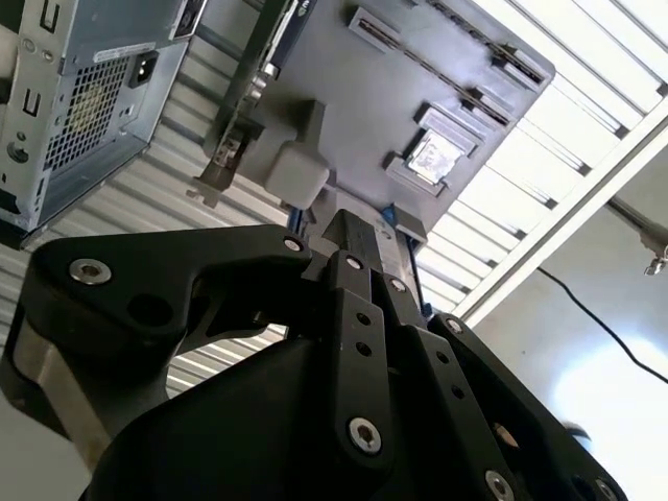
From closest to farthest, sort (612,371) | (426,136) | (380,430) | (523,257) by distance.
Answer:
(380,430) < (426,136) < (523,257) < (612,371)

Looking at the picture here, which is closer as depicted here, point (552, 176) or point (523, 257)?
point (552, 176)

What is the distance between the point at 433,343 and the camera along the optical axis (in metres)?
0.10

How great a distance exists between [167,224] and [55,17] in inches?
10.12

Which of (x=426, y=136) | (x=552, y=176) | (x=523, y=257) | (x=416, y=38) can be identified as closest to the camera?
(x=416, y=38)

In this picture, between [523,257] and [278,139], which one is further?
[523,257]

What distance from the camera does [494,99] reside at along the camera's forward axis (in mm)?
324

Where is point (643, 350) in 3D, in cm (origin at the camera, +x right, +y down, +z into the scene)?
(120.9, 39.1, 159.1)

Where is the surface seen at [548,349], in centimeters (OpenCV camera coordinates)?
(83.7, 38.6, 159.2)

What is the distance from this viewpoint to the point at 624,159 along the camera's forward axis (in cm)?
36.3

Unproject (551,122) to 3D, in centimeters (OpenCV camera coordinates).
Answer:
(18.3, -10.6, 34.3)

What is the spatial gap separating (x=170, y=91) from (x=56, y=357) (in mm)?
316

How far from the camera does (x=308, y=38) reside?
30.5 cm

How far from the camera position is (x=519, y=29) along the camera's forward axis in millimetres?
306

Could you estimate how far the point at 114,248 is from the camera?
78 millimetres

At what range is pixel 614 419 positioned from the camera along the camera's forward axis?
71.83 inches

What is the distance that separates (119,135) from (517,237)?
0.36 m

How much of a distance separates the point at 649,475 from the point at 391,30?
2629 millimetres

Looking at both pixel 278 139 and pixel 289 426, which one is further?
pixel 278 139

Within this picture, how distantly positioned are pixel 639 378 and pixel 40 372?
2.13 metres

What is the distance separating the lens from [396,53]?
31.1 cm

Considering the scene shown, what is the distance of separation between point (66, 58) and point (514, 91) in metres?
0.30

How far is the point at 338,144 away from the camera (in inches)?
13.69
